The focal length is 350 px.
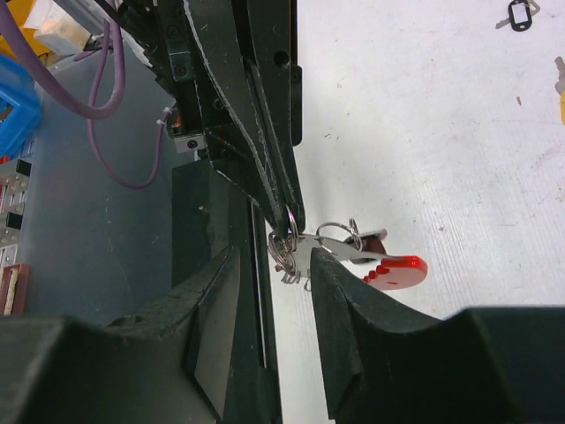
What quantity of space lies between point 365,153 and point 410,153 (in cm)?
5.7

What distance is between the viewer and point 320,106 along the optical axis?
0.521 m

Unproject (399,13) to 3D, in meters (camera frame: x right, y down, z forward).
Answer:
(0.180, -0.298, 0.520)

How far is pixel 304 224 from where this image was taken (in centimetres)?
16.0

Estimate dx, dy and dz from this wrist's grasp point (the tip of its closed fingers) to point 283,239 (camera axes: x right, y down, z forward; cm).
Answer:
(0.4, -0.5, 1.1)

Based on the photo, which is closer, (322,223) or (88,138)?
(322,223)

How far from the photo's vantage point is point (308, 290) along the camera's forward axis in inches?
17.39

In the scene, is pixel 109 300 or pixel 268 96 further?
pixel 109 300

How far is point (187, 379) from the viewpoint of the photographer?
0.067 metres

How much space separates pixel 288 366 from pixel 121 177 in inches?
17.50

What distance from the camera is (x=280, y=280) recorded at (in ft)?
1.509

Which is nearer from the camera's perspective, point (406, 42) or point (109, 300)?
point (406, 42)

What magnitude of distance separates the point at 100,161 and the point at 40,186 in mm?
172

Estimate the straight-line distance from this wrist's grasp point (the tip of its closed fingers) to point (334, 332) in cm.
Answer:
6.4

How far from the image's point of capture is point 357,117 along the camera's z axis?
492 millimetres

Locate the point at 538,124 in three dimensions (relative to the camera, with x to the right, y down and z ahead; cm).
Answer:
(30.1, -10.0, 40.1)

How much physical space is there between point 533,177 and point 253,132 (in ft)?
1.227

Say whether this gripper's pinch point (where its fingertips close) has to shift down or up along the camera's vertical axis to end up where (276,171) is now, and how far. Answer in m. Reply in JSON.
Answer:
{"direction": "up", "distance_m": 0.037}

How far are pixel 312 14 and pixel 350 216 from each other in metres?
0.366

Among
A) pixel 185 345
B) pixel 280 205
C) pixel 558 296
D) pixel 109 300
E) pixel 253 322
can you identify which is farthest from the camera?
pixel 109 300

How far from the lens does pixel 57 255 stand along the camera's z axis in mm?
634

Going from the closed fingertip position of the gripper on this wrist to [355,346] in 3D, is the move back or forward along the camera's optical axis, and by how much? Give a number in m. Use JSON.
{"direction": "back", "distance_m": 0.083}

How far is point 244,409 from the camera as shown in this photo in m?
0.428

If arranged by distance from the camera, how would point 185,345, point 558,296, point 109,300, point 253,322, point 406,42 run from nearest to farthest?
point 185,345 < point 558,296 < point 253,322 < point 406,42 < point 109,300

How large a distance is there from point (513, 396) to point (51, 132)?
923 mm

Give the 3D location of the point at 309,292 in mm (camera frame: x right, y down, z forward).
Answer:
(36, 104, 442)

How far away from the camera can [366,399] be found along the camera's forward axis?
66mm
